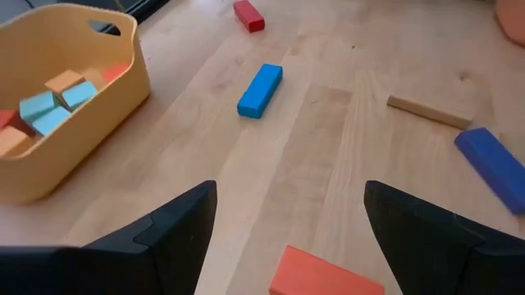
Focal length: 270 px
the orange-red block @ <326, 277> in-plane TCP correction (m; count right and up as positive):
(+0.026, -0.068)
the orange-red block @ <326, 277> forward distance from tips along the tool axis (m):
0.024
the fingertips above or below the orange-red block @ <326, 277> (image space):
above
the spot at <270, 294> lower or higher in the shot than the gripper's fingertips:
lower
